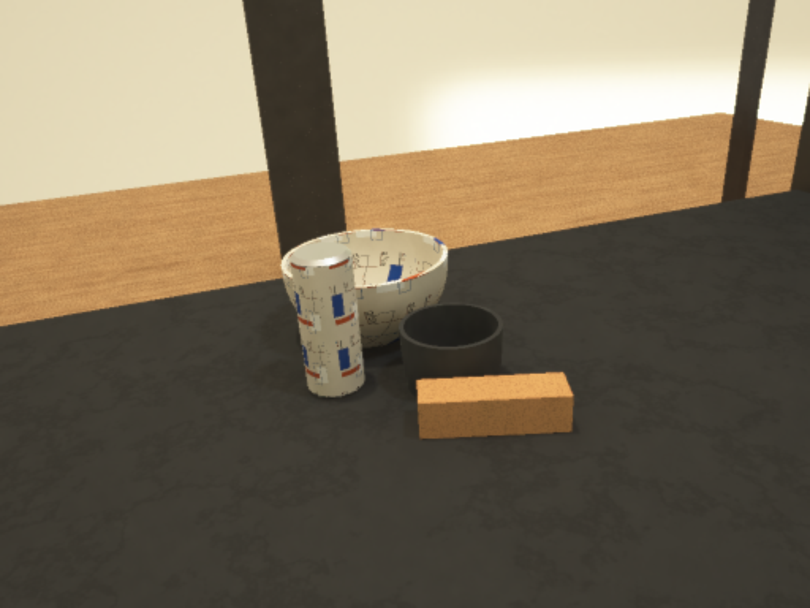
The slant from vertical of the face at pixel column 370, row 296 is 3 degrees.
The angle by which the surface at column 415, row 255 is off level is 79 degrees.
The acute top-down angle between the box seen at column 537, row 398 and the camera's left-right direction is 0 degrees.
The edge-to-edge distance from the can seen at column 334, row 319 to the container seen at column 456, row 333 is 3.6 cm.
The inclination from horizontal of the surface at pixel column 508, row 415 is 90 degrees.
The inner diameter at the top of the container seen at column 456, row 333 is 8.4 cm.
